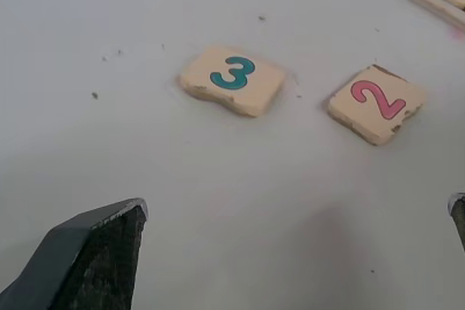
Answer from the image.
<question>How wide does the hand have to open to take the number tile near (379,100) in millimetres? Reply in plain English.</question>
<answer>Maybe 26 millimeters.</answer>
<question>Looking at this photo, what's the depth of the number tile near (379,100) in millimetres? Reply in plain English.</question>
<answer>Estimated at 175 millimeters.</answer>
